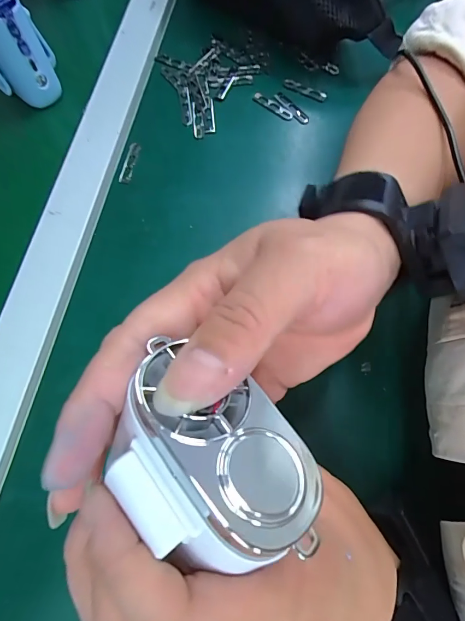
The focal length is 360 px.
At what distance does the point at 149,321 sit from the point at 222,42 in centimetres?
37.7

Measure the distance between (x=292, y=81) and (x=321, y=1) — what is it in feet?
0.196

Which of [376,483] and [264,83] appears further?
[264,83]

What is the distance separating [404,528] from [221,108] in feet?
1.187

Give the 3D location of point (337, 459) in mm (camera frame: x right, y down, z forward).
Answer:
(72, 102, 234)

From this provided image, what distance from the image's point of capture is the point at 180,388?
9.7cm

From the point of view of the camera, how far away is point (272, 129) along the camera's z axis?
13.34 inches

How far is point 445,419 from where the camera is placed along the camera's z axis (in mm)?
170

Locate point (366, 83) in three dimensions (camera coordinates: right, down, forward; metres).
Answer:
(0.130, -0.217, 0.351)

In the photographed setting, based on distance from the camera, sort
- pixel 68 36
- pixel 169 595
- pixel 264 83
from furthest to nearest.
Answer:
1. pixel 68 36
2. pixel 264 83
3. pixel 169 595

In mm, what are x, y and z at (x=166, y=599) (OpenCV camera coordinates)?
(-17, 73, 87)

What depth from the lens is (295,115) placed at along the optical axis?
34.2 centimetres

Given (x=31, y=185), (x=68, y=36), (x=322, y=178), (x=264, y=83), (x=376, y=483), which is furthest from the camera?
(x=68, y=36)

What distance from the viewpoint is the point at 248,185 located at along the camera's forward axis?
314 millimetres

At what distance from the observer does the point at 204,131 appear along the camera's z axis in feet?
1.104

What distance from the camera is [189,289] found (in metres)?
0.124

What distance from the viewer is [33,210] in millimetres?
410

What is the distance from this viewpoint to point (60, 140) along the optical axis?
0.377 meters

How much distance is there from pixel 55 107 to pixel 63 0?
0.164 metres

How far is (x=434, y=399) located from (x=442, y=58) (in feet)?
0.673

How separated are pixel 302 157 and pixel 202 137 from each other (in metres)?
0.093

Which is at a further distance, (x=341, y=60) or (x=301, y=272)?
(x=341, y=60)

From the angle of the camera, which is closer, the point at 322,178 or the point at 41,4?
the point at 322,178
